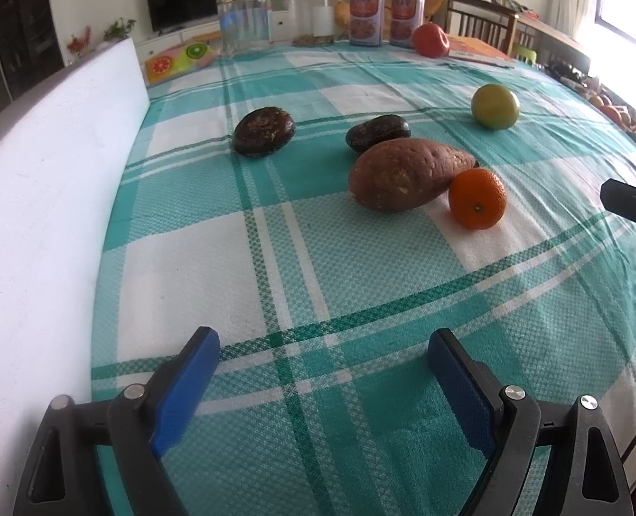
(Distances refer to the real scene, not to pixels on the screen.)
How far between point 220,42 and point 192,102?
7.69 inches

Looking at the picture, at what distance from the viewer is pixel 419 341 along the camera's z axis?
11.6cm

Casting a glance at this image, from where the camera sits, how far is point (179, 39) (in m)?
1.776

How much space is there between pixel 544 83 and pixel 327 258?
26.60 inches

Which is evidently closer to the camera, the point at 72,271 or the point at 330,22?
the point at 72,271

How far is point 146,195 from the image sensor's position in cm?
17.8

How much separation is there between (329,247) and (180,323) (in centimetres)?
8.1

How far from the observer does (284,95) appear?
0.268 metres

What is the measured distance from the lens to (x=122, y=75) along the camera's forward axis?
0.194 m

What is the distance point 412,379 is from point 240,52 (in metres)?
0.510

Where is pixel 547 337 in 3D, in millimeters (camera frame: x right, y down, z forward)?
(114, 40, 108)

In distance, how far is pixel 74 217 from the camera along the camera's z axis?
0.119 m

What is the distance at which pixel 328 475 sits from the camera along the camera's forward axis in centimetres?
8.4

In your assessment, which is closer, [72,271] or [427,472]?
[427,472]

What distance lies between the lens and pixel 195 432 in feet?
0.304

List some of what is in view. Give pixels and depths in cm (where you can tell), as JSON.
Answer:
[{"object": "yellow-green citrus", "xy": [495, 105], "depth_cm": 20.9}, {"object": "sweet potato", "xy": [408, 173], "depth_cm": 13.4}, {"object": "orange", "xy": [477, 198], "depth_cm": 13.5}, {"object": "white board", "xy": [26, 204]}]

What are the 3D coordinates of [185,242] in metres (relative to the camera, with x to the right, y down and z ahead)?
(-0.073, -0.008, 0.150)

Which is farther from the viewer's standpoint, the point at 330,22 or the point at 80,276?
the point at 330,22
